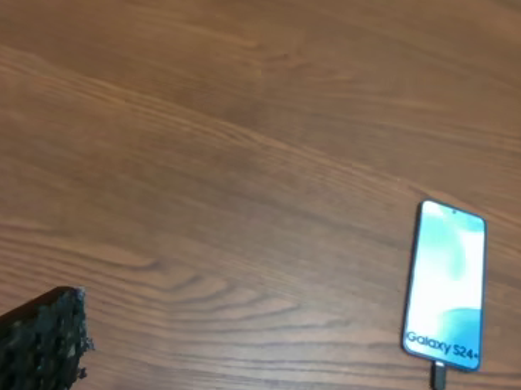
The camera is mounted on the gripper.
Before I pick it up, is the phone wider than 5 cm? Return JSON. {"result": true}
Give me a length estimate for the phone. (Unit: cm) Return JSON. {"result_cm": 15.3}
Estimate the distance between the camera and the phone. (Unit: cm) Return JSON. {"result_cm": 43.8}
